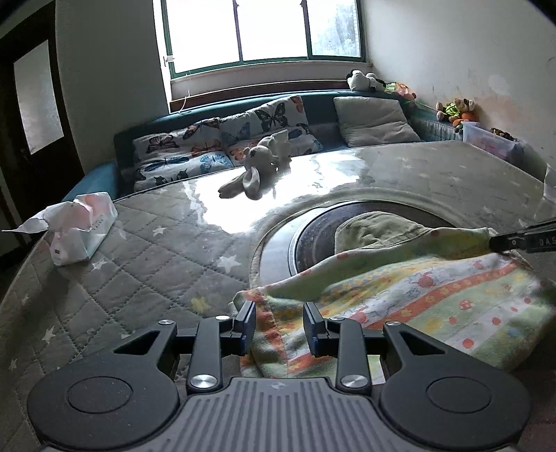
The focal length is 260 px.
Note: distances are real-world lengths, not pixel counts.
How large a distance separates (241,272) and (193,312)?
0.207ft

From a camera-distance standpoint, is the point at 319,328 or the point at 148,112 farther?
the point at 148,112

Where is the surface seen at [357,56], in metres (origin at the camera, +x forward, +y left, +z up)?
(2.217, -0.862, 2.098)

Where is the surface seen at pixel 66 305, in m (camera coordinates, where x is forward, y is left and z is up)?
(0.226, 0.257, -0.073)

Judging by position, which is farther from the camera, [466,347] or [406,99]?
[406,99]

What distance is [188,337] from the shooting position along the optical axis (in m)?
0.092

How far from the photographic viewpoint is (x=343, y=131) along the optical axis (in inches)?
67.07

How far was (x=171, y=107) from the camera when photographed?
1.601 m

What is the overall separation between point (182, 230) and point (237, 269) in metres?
0.123

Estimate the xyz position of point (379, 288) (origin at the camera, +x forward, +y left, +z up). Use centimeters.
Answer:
(19.2, -7.9, -3.4)

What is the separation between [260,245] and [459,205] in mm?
304

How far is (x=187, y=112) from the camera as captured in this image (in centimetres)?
146.6

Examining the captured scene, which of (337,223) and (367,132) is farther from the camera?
(367,132)

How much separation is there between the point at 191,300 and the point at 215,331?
0.148 meters

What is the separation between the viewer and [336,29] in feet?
6.552

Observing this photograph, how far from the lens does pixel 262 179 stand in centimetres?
43.7

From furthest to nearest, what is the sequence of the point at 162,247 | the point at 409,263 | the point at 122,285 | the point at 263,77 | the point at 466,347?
the point at 263,77 > the point at 162,247 > the point at 122,285 > the point at 409,263 > the point at 466,347

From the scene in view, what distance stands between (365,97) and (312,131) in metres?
0.510

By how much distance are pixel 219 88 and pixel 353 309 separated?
7.669ft

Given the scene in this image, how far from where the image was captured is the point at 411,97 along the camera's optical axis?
1.790 metres

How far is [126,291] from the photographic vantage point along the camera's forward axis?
0.797 feet

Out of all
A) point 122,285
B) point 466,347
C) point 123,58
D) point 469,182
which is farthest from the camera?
point 123,58

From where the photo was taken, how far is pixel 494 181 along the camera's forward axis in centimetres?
39.1
